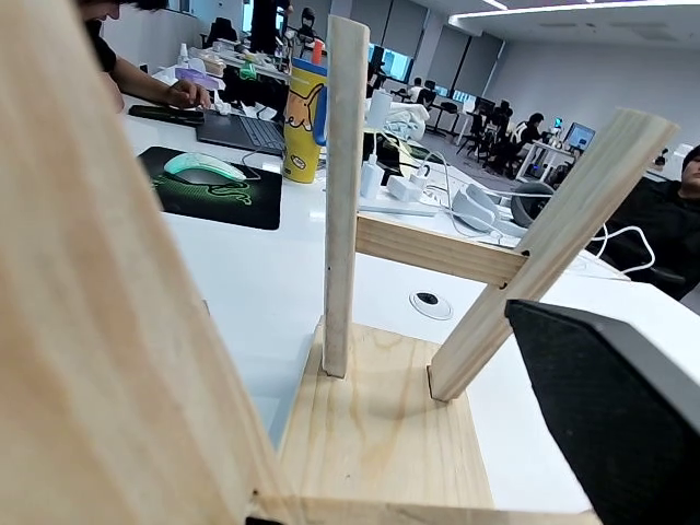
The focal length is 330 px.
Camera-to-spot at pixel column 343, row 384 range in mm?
214 millimetres
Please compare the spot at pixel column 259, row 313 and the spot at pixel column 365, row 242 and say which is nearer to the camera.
The spot at pixel column 365, row 242
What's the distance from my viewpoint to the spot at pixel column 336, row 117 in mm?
135 millimetres
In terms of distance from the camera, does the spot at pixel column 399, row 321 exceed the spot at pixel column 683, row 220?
No
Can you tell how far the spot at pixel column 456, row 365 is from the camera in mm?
210 millimetres
